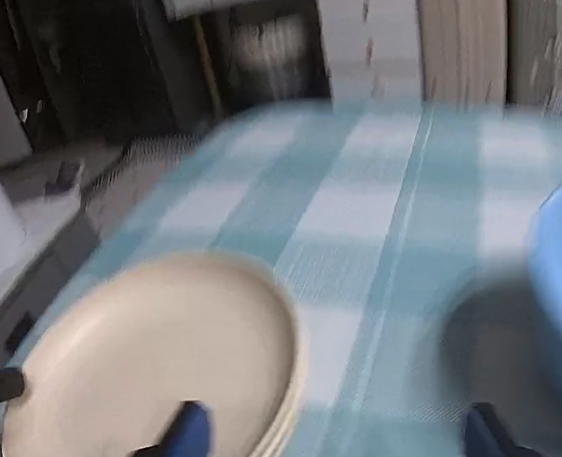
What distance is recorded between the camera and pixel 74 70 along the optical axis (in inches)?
77.72

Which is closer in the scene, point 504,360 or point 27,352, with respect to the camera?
point 504,360

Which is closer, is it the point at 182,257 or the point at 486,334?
the point at 486,334

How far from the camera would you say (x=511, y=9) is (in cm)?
113.7

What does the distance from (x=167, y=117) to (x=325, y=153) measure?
5.266 ft

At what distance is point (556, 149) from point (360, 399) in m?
0.365

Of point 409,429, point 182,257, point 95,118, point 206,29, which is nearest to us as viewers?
point 409,429

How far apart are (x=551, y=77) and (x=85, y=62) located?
2.049m

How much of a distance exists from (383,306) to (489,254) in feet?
0.309

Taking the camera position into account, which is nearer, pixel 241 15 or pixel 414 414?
pixel 414 414

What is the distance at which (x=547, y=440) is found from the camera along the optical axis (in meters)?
0.164

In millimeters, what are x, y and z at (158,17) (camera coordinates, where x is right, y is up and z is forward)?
(-561, 955, 1680)

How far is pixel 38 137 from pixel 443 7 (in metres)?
2.499

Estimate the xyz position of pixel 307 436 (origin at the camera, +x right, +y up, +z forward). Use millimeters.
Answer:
(12, -109, 204)

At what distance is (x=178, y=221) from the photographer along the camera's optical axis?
1.350 ft

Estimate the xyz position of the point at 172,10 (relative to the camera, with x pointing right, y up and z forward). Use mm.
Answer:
(-480, 939, 1596)

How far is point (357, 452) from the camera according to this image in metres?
0.189

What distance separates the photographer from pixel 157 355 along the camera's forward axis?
0.252 metres

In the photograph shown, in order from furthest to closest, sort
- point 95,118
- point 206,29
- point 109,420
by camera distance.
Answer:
point 95,118, point 206,29, point 109,420

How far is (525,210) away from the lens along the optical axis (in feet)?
1.039

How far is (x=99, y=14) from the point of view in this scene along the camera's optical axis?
5.476ft

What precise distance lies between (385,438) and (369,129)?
38.3 centimetres

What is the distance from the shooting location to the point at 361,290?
0.282m
